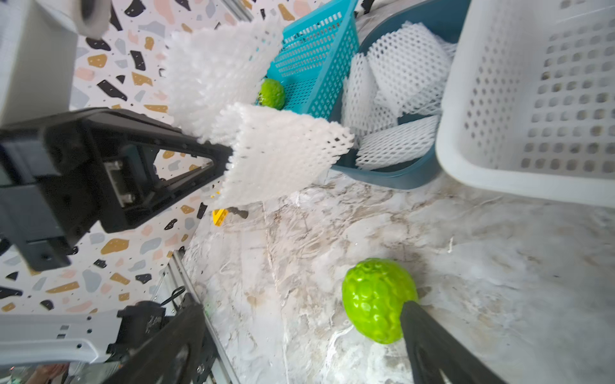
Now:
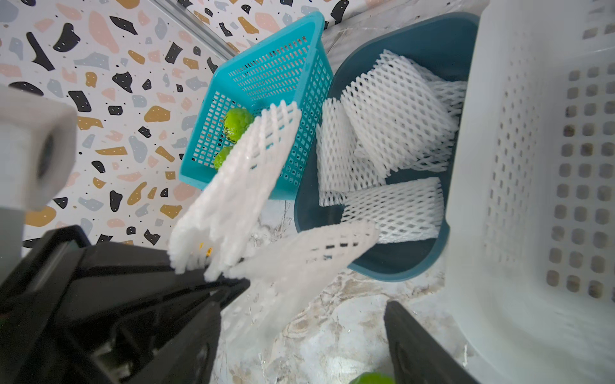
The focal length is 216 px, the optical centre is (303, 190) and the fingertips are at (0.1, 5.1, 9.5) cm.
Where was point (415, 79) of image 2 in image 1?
[428, 38]
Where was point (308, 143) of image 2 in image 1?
[336, 93]
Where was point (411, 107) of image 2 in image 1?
[424, 56]
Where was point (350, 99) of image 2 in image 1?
[375, 54]
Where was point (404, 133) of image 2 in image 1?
[416, 76]
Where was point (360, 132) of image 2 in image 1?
[381, 80]
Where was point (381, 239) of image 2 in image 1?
[390, 159]
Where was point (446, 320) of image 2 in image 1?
[437, 223]
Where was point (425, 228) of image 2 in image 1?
[425, 142]
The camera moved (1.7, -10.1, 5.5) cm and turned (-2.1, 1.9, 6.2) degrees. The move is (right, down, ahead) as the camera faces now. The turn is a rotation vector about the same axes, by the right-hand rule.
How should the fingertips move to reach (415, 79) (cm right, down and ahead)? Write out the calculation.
In image 1: (428, 38)
Lens distortion: small, but non-square pixels can throw off triangulation
Depth ≈ 21.3 cm
Right of the camera ≈ 11.1 cm
Down from the camera ≈ -10.3 cm
Offset = (right, down, depth) − fingertips = (11.1, -10.3, 21.3) − (0.1, 5.1, 9.5) = (11.0, -15.4, 11.8) cm
Between the fingers? no
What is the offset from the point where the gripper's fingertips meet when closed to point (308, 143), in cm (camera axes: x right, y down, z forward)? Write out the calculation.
In image 1: (336, 93)
Lens distortion: small, but non-square pixels can throw off triangulation
Depth ≈ 29.8 cm
Right of the camera ≈ 0.7 cm
Down from the camera ≈ -6.1 cm
Offset = (right, down, depth) − fingertips = (0.7, -6.1, 29.8) − (0.1, 5.1, 9.5) = (0.6, -11.2, 20.3) cm
Between the fingers? no
